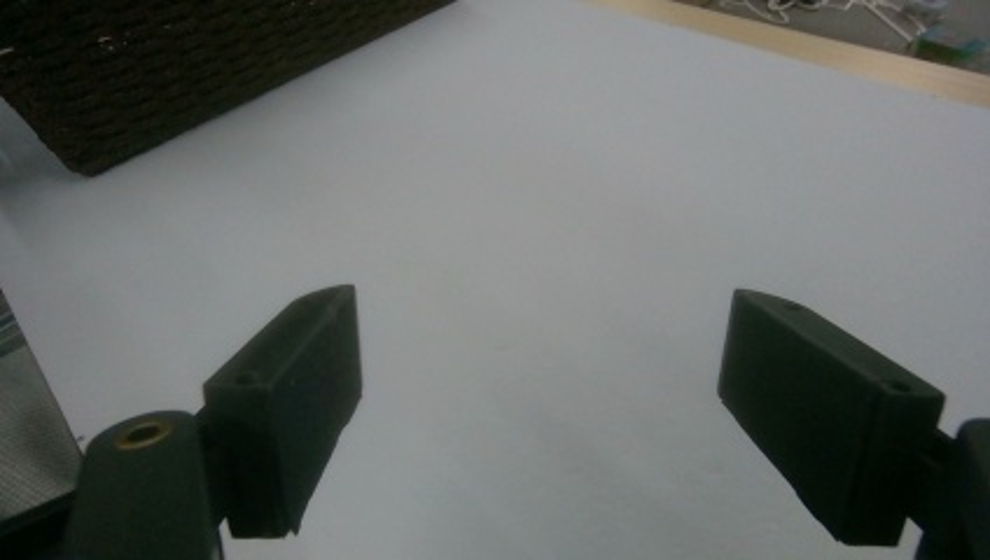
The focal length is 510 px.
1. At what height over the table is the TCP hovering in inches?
Approximately 4 inches
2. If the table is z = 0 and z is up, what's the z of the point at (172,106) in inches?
Approximately 1 inch
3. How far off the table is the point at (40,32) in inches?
Approximately 3 inches
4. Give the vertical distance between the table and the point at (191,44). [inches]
Approximately 2 inches
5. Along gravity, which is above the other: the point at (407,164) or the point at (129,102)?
The point at (129,102)
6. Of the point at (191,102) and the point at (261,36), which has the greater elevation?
The point at (261,36)
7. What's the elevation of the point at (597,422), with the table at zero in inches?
Approximately 0 inches
